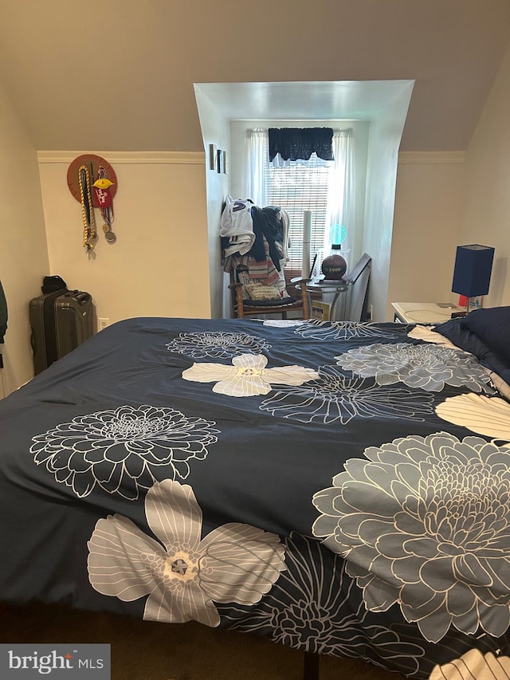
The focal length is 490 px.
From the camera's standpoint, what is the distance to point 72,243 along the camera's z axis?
369 centimetres

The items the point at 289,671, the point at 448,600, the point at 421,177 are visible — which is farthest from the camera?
the point at 421,177

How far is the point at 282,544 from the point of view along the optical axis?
1.17 meters

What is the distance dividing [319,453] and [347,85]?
292cm

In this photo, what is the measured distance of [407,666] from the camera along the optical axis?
3.66ft

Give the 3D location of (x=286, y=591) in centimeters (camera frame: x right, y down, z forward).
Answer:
(7, 60, 116)

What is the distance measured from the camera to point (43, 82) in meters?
3.07

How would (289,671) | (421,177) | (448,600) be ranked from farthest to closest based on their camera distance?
(421,177) → (289,671) → (448,600)

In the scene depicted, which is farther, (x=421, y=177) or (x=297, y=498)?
(x=421, y=177)

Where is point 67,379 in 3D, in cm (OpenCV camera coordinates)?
(-67, 14, 175)

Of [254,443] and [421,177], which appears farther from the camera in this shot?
[421,177]

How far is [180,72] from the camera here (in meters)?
2.99

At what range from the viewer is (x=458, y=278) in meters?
2.76

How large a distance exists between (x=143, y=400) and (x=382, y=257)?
2895 mm

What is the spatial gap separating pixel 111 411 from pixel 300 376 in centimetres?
67

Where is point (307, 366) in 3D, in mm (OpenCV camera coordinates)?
(205, 102, 1890)

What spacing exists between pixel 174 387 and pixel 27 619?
2.85 ft

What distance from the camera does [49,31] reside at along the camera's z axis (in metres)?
2.76

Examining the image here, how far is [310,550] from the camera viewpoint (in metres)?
1.15

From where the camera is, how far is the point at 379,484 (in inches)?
45.1

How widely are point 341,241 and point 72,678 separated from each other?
4.39 meters

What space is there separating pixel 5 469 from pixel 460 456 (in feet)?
3.77
